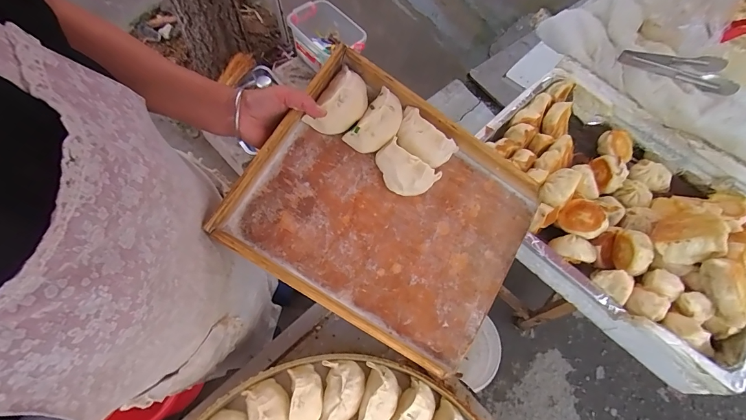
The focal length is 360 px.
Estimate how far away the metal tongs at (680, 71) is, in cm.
74.9
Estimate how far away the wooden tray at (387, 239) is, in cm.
49.7
